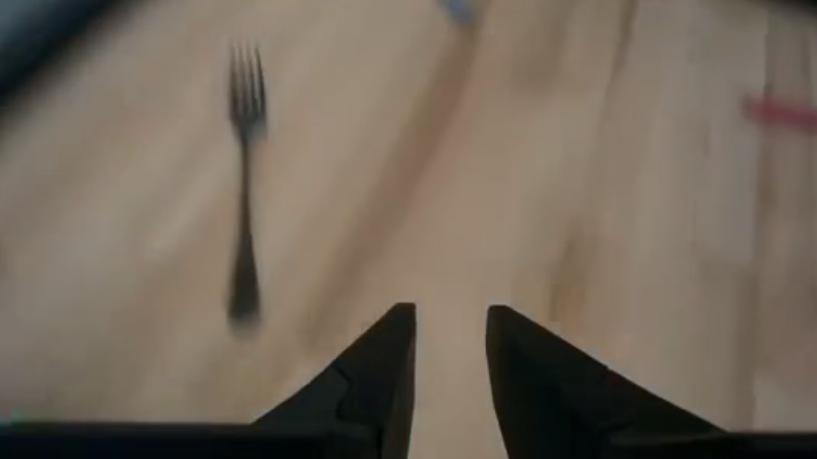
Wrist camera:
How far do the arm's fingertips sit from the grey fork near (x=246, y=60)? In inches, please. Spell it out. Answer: fourteen inches
